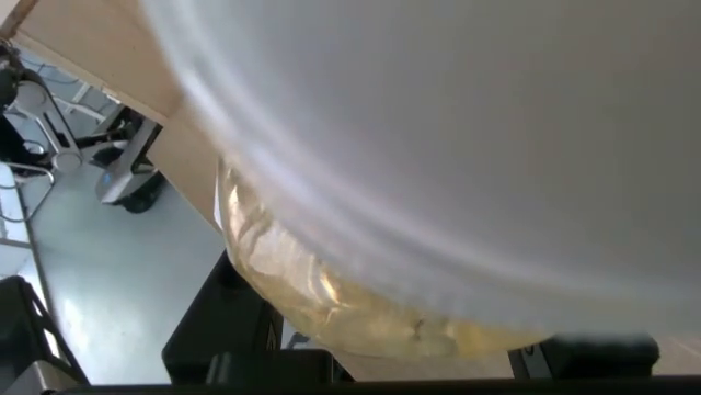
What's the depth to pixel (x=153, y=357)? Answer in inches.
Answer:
56in
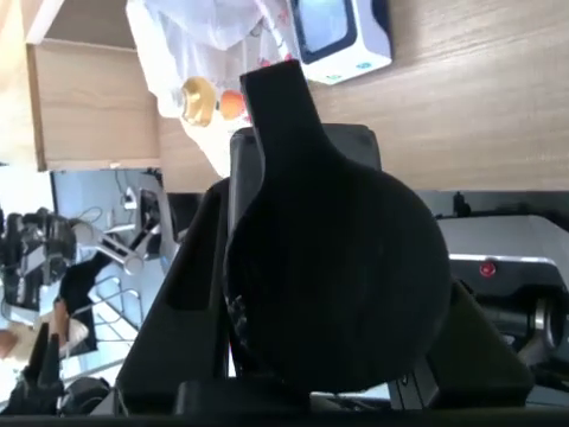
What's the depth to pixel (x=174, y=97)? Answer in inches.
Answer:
19in
